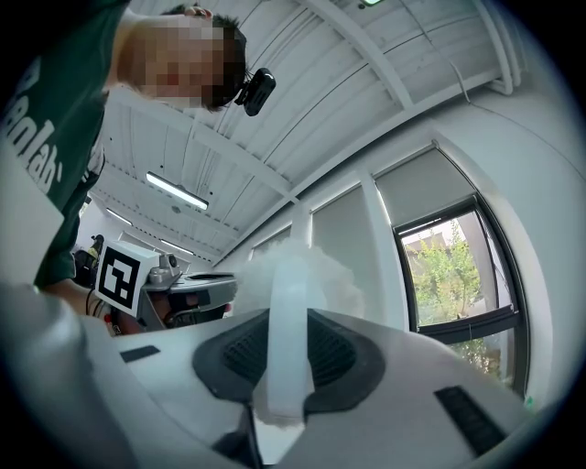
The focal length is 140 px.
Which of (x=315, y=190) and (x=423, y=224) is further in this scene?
(x=315, y=190)

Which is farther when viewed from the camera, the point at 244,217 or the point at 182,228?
the point at 182,228

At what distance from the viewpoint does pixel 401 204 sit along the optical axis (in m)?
0.928

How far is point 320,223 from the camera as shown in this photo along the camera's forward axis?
1608mm

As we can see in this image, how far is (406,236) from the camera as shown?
3.003 ft

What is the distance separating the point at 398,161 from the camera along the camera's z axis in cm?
101.5

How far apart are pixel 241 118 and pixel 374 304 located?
2.030 meters

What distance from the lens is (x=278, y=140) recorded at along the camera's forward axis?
52.35 inches

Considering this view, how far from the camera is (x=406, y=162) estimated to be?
0.978m

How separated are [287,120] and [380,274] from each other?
63.14 inches

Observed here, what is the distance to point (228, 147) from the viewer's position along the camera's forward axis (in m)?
1.323

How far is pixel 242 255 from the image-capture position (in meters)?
3.054

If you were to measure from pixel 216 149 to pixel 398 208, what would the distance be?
1.888 metres

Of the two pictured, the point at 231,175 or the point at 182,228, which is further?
the point at 182,228

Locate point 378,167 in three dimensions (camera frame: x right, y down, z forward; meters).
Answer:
(0.815, -0.688, 1.142)

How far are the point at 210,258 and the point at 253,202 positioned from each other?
3.976 metres

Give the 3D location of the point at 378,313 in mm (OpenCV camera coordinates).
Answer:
(542, 492, 750)
